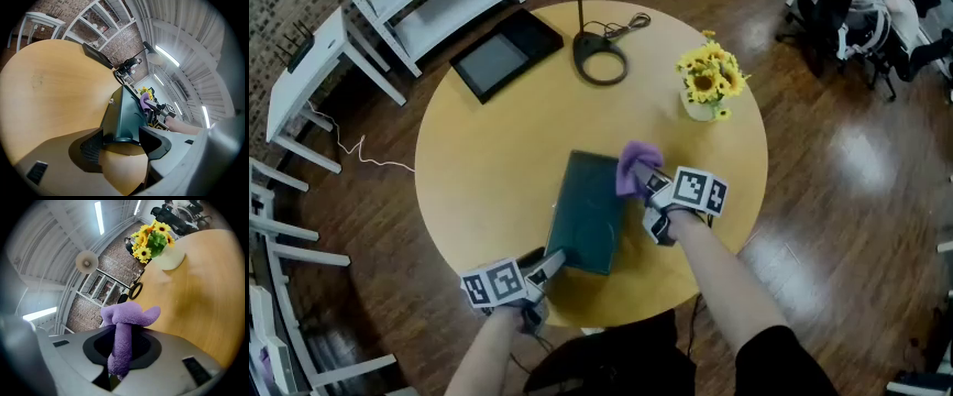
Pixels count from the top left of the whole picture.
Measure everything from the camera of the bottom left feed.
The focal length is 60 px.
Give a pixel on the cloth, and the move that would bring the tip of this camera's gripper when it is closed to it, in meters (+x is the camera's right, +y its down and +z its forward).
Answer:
(123, 334), offset (0.008, 0.006, -0.026)

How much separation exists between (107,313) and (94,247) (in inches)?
113.71

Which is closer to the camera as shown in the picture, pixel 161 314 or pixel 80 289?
pixel 161 314

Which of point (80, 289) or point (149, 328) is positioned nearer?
point (149, 328)

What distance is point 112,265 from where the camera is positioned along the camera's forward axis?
7.768 feet

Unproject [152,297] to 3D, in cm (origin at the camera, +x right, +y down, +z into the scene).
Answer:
(11.6, 0.2, 21.5)

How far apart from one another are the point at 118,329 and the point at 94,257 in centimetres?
42.5

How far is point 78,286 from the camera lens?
7.033 ft

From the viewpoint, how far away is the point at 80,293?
158.5cm

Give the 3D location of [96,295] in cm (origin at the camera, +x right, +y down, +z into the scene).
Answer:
(-105.2, -3.6, 216.9)

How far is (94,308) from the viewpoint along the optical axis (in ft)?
7.614

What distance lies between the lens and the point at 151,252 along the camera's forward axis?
5.15 inches

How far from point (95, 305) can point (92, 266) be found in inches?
89.42

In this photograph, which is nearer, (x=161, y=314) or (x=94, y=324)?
(x=161, y=314)

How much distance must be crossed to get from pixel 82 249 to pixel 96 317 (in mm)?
2791

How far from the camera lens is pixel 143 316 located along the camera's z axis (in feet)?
0.297

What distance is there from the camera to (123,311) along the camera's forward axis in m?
0.093

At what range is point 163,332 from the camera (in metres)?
0.103
